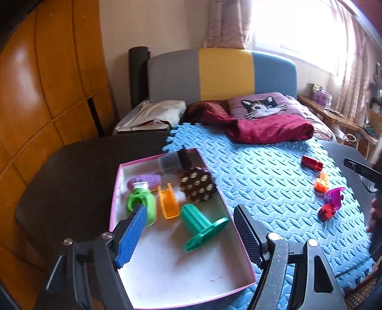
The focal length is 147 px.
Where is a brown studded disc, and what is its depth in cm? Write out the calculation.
Location: (197, 188)
Opposite edges: (190, 168), (202, 200)
Span in pixels = √((202 − 190)² + (200 − 168)²) = 34 px
Actual span ≈ 6.0 cm
Depth = focal length × actual span / span in pixels = 147 × 6.0 / 34 = 25.9 cm
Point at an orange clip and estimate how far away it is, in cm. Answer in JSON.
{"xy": [168, 205], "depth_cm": 23.8}
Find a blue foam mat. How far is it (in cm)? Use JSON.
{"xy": [263, 181], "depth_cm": 28.9}
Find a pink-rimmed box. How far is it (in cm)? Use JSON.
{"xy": [167, 281], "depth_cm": 15.8}
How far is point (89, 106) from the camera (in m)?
0.91
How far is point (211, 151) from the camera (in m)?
0.38
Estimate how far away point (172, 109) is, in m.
0.70
